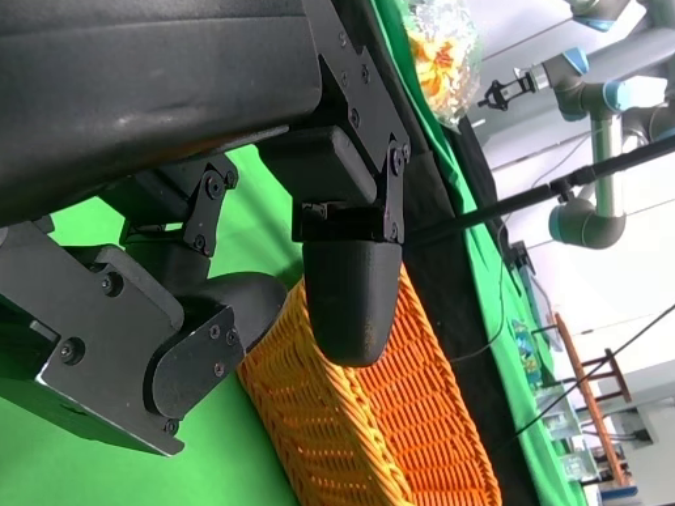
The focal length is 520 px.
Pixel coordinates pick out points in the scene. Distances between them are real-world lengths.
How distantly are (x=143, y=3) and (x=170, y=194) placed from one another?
77 mm

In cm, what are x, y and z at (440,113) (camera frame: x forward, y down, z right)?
(94.9, -25.8, 18.9)

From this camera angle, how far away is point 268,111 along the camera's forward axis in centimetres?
8.3

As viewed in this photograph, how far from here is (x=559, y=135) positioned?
1866mm

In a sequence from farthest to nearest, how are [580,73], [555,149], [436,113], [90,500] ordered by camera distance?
[555,149] > [580,73] > [436,113] > [90,500]

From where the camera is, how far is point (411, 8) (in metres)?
0.880

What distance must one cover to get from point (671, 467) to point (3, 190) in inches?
62.61

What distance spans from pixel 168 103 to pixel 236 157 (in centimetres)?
36.9

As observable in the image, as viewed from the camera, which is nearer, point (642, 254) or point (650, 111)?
point (650, 111)

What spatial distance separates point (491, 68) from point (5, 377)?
1979 millimetres

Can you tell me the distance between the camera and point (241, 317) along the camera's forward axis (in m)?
0.116

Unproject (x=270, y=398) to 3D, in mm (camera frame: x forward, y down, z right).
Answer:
(324, 91, -42)

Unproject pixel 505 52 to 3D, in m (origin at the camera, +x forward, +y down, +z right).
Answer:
(1.809, -0.706, 0.592)

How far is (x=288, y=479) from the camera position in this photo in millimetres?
338

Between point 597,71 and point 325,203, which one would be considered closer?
point 325,203

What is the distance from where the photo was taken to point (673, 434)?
134.4cm

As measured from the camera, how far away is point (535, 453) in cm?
95.3

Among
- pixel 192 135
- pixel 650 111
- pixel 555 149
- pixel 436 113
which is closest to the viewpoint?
pixel 192 135

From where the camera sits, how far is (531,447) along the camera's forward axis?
951 millimetres

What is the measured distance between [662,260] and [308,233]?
87.85 inches

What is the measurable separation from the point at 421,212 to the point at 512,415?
0.420 m

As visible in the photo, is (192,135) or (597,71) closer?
(192,135)

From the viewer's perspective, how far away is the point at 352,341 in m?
0.130
